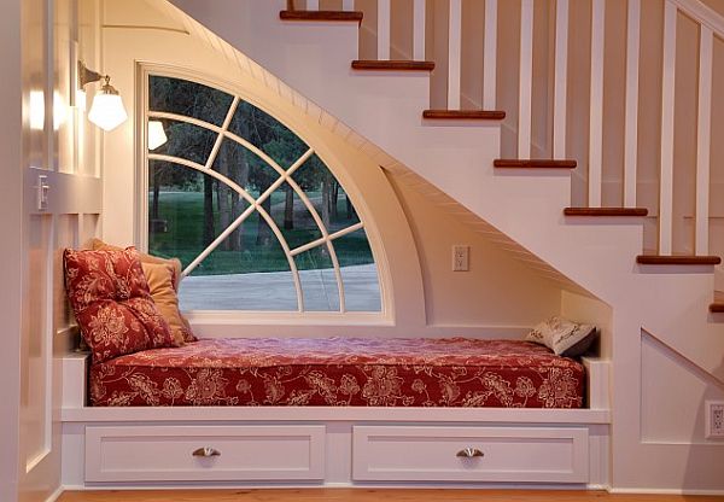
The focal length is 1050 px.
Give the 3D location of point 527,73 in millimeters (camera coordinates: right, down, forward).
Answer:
(581, -623, 3664)

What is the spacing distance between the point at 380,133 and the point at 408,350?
926mm

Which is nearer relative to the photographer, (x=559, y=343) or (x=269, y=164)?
(x=559, y=343)

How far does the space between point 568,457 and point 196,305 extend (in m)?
1.80

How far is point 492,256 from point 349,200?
2.24 ft

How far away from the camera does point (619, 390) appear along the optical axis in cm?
377

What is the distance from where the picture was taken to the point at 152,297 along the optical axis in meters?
4.30

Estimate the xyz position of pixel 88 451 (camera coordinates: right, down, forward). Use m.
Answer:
(-0.98, 0.72, 3.74)

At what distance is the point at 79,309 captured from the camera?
378 centimetres

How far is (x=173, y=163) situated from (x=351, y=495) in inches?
69.3

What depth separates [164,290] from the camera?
14.2 feet

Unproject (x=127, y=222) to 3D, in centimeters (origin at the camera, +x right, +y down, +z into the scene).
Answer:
(-101, -12, 452)

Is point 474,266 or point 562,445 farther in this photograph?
point 474,266

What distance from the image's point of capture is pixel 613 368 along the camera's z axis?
3771 mm

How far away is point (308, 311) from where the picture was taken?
4.68m

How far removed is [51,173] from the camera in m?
3.52

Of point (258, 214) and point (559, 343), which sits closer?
point (559, 343)

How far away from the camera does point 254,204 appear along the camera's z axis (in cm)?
467

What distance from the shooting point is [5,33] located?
124 inches

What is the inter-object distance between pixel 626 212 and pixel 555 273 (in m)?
0.38

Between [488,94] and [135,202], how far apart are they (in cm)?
171
